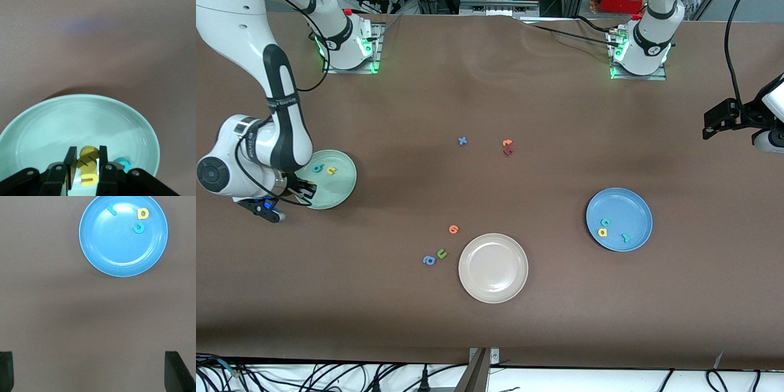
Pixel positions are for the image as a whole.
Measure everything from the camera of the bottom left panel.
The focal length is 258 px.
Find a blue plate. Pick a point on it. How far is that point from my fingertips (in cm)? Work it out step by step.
Where the fingertips would meet: pixel (89, 356), depth ≈ 16.4 cm
Blue plate: pixel (117, 247), depth ≈ 58.9 cm
Forward = object depth − fingertip depth = 58.9 − 16.4 = 42.5 cm
Right of the fingertips ≈ 3.7 cm
Down from the fingertips ≈ -9.1 cm
Distance = √(forward² + right² + down²) = √(42.5² + 3.7² + (-9.1)²) = 43.6 cm
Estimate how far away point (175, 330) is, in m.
0.638
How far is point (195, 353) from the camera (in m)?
0.651
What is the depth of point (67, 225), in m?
0.585
